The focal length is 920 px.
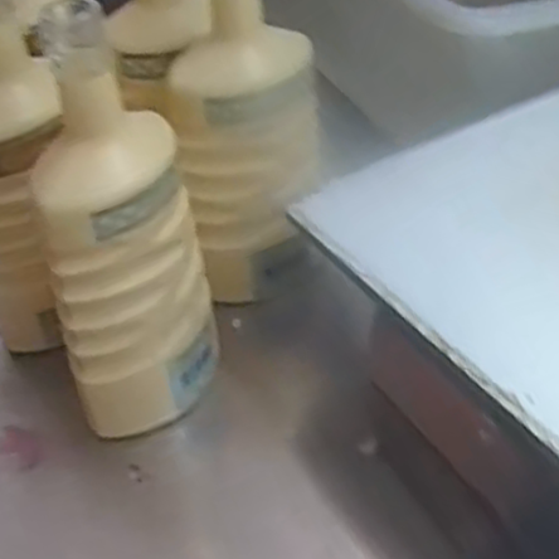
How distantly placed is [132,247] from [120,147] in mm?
54

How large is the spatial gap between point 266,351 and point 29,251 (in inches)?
7.69

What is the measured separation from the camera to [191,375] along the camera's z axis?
56.2 centimetres

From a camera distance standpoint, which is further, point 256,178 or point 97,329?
point 256,178

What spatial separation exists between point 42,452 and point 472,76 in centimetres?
36.6

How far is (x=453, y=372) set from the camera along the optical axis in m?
0.441

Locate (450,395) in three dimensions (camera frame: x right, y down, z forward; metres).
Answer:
(0.082, 0.056, 0.447)

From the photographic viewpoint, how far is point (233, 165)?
0.576 metres

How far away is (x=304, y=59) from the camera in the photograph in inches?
22.75

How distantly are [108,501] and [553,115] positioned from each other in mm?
366

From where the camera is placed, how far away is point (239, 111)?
56.3 cm

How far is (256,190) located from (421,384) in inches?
7.36

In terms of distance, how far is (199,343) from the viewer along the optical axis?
559 mm

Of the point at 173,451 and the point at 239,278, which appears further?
the point at 239,278

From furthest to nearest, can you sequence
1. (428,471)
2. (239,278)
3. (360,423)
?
(239,278) → (360,423) → (428,471)

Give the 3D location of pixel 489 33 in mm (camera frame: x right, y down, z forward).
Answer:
(138, -161, 592)

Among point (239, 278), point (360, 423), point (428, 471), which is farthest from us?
point (239, 278)

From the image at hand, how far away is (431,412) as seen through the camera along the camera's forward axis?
464 mm

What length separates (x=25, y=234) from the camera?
55.0 centimetres

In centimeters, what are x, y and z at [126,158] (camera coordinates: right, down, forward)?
(-7.7, -6.1, 46.2)

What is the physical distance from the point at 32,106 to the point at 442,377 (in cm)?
27.1

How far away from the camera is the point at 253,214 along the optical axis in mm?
600

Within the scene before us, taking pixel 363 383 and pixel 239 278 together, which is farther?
pixel 239 278
